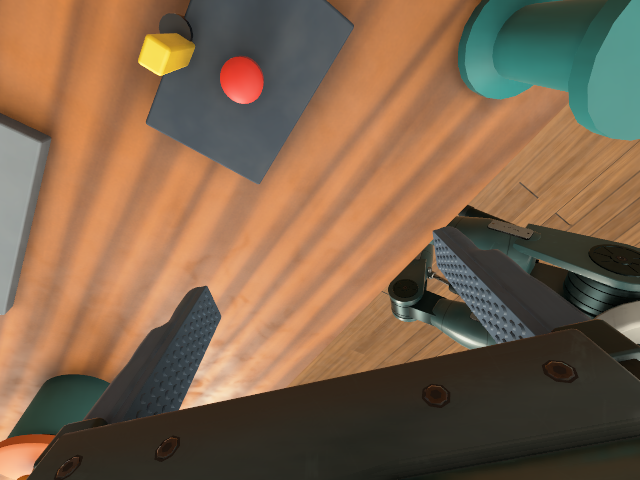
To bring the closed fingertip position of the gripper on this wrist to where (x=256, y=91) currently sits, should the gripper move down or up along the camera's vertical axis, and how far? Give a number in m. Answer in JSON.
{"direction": "up", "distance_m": 0.110}

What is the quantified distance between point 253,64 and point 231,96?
0.02 meters

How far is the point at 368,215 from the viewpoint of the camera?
1.067 feet

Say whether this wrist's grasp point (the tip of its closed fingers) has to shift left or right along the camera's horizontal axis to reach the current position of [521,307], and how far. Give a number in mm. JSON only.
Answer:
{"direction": "right", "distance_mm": 55}

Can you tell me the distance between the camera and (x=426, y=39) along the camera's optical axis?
241 millimetres

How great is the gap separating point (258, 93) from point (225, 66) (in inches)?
0.92

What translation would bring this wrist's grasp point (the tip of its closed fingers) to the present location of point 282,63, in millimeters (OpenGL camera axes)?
(-25, 135, -53)

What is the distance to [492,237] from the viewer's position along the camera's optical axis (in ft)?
2.03

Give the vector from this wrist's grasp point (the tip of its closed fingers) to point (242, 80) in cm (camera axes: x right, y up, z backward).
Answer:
(-4.8, 11.5, -3.6)

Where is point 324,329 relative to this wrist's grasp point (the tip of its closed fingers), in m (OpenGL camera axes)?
(0.006, -0.104, -0.268)

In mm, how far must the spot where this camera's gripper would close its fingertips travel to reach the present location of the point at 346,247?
197

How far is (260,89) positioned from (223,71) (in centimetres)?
2.3

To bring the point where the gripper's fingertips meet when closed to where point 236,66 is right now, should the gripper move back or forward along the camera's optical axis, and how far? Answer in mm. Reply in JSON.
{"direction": "forward", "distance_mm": 32}

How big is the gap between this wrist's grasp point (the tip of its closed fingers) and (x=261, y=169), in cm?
12.7

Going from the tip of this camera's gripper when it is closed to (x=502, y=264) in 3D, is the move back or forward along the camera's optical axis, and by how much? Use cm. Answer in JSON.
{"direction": "back", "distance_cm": 4.8}

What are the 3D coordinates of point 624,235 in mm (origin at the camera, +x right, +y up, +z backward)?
(1485, 22, -1505)

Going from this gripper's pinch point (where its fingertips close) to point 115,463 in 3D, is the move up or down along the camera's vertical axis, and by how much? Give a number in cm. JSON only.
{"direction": "down", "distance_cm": 2.4}

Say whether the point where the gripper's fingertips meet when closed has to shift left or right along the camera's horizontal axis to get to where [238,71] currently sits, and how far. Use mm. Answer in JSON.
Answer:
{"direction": "left", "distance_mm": 49}

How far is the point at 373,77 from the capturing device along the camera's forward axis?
25.2cm

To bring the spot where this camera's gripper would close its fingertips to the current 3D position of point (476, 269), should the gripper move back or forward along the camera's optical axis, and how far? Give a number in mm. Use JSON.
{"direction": "back", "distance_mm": 46}
